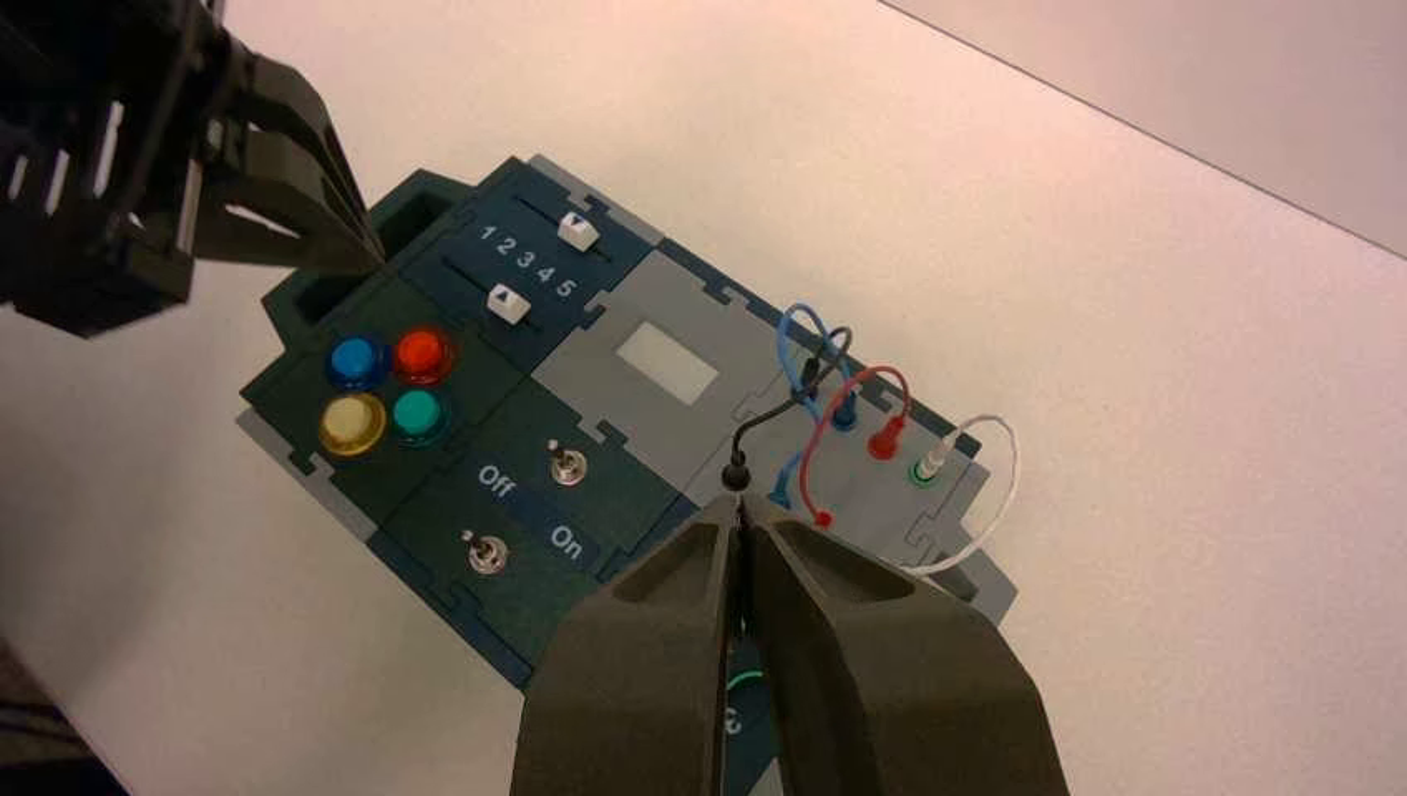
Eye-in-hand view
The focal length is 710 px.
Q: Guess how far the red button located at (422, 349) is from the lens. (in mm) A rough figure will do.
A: 349 millimeters
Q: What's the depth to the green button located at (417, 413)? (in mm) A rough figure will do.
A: 335 millimeters
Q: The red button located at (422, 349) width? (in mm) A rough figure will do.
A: 28 millimeters
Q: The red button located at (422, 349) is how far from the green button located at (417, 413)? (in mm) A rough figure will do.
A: 35 millimeters
